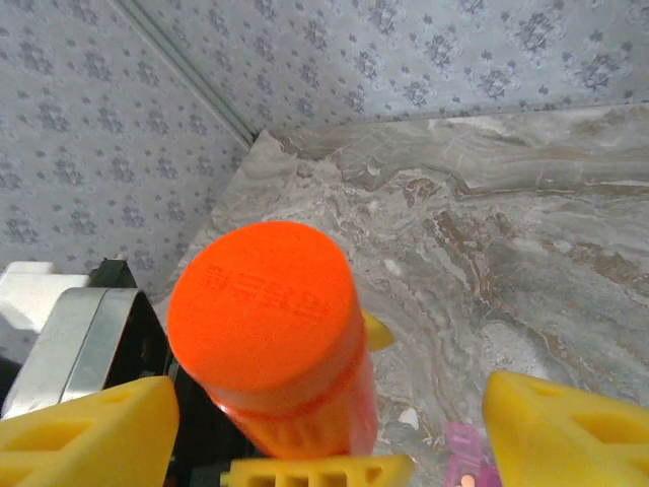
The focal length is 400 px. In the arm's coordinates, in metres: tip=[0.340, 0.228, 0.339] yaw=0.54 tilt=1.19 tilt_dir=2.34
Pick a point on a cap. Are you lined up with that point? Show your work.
Cap: at (262, 304)
Where the gripper would land if lowered vertically: (330, 393)
Error right in the image: about -0.011 m
Error up in the image: about 0.019 m
Image right, in the arm's axes = (cos(yaw), sin(yaw)) = (cos(0.54), sin(0.54)) = (0.858, 0.514)
Image up, in the arm's axes = (-sin(yaw), cos(yaw)) = (-0.514, 0.858)
Move = error right * image right + error up * image up = -0.011 * (0.858, 0.514) + 0.019 * (-0.514, 0.858) = (-0.019, 0.011) m
New position = tip + move = (0.340, 0.228) + (-0.019, 0.011) = (0.321, 0.239) m
Length of the move = sqrt((-0.019)^2 + 0.011^2) = 0.022 m
Lined up (within 0.02 m)? 0.022 >= 0.02, so no
